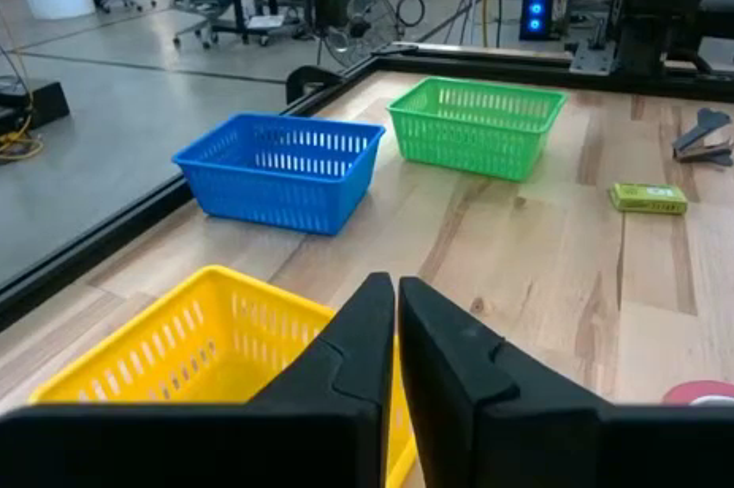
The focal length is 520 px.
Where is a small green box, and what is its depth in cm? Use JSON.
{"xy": [636, 197], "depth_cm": 37.0}
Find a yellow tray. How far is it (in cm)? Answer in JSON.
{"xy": [213, 338], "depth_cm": 29.7}
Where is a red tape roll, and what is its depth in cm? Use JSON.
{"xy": [696, 393], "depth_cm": 23.9}
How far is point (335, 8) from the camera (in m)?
3.11
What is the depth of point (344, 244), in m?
0.36
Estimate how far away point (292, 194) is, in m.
0.39
